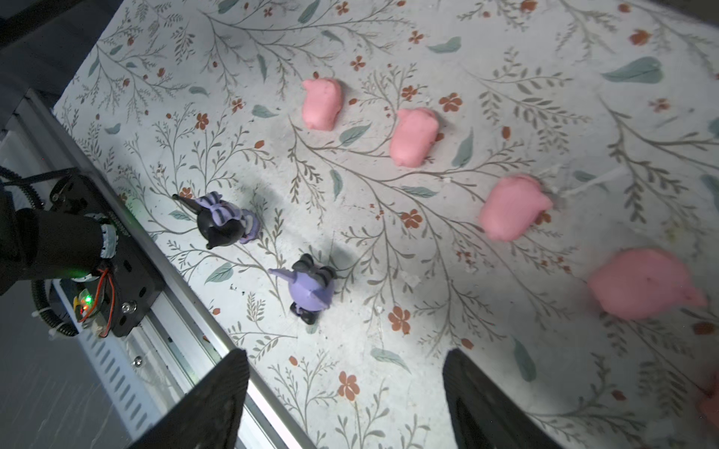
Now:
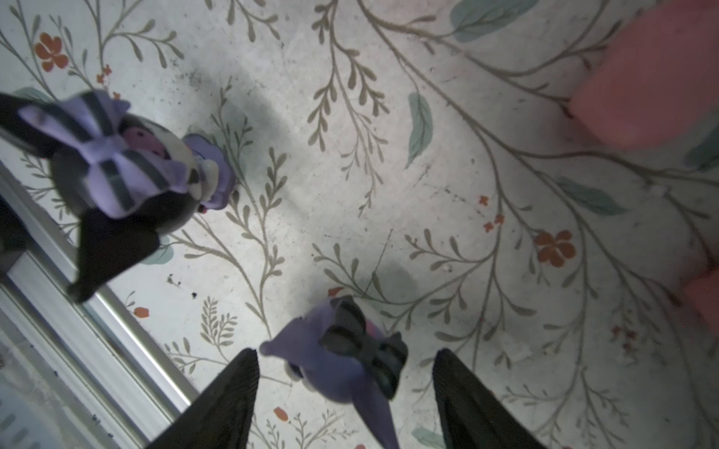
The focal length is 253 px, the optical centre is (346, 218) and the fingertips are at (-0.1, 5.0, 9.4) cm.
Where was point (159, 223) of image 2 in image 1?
[230, 234]
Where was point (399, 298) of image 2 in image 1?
[344, 266]
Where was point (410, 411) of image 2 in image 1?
[366, 337]
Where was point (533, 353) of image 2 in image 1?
[421, 279]
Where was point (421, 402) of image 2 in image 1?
[370, 329]
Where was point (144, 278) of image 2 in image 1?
[218, 290]
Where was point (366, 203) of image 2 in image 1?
[320, 221]
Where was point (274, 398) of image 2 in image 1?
[288, 350]
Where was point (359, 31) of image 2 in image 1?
[306, 153]
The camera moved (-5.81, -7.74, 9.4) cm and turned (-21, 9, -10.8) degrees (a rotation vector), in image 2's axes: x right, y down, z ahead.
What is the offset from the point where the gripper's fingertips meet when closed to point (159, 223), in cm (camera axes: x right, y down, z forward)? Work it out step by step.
Same point in image 1: (230, 234)
Lens distortion: small
Corrected for the turn = (230, 234) rotated by (21, -9, 10.8) degrees = (176, 105)
Disparity in y = 105 - 223 = -118 px
Pixels from centre = 105 - 218 = -113 px
Depth = (focal length * move down - pixels from centre * move ahead) / disparity = (253 * (-7.74) - (-113) * 9.4) / (-118) = (-1958.22 - (-1062.2)) / (-118) = -896.02 / (-118) = 7.6 cm
Right of the camera = (x - centre x) * depth / focal length = (159 - 346) * 7.6 / 253 = -5.6 cm
Down from the camera = (y - centre y) * depth / focal length = (223 - 218) * 7.6 / 253 = 0.2 cm
Offset = (right, down, depth) - fingertips = (-5.6, 0.2, 7.6) - (-0.1, 5.0, 9.4) = (-5.5, -4.8, -1.8) cm
If I closed now, would that point be between the fingertips? no
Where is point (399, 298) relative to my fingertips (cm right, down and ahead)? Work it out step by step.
Same point in image 1: (344, 266)
Lens distortion: small
Corrected for the turn = (344, 266) rotated by (21, -9, 10.8) degrees = (303, 167)
Disparity in y = 167 - 298 = -131 px
Pixels from centre = 167 - 218 = -51 px
Depth = (focal length * move down - pixels from centre * move ahead) / disparity = (253 * (-7.74) - (-51) * 9.4) / (-131) = (-1958.22 - (-479.4)) / (-131) = -1478.82 / (-131) = 11.3 cm
Right of the camera ~ 2.4 cm
Down from the camera ~ 3.3 cm
Offset = (right, down, depth) - fingertips = (2.4, 3.3, 11.3) - (-0.1, 5.0, 9.4) = (2.5, -1.7, 1.9) cm
If I closed now, would that point be between the fingertips? no
